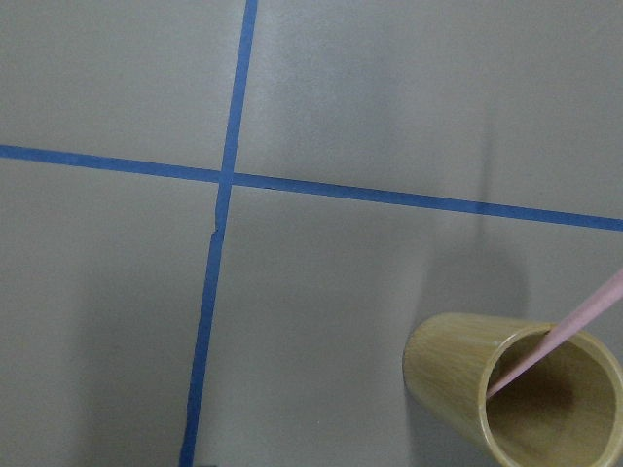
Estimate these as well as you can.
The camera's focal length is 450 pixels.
[request] Could you work out the distance between point (184, 451) and point (148, 18) in inches? Digits only.
[reply] 13.5
[request] Please report the distance between the lens and point (148, 18). Give it in inches. Digits only.
[reply] 14.6
[request] What's the depth to point (513, 167) in inches? Digits only.
[reply] 14.9
[request] How far away does point (184, 451) sit from the point where this was shot in inches? Digits only.
[reply] 13.1
